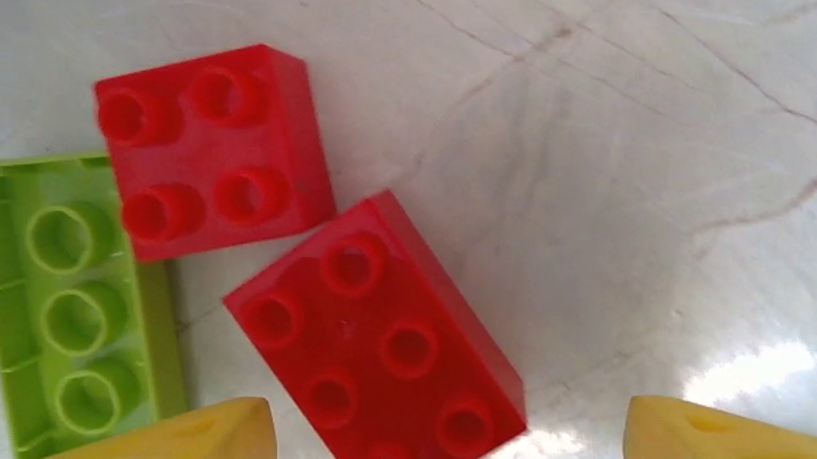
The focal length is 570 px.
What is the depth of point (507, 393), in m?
0.091
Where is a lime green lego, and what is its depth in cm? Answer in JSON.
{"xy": [77, 312], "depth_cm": 10.9}
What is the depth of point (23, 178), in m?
0.107
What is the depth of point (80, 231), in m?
0.108
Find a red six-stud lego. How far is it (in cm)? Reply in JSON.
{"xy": [376, 355], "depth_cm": 8.9}
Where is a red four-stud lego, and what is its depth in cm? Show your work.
Location: (214, 150)
Edges: (115, 176), (318, 130)
Size in the image = sqrt((318 - 115)**2 + (176 - 130)**2) = 208 px
Actual size ~ 3.5 cm
Distance from the camera = focal length * actual size / size in the image = 570 * 3.5 / 208 = 9.6 cm
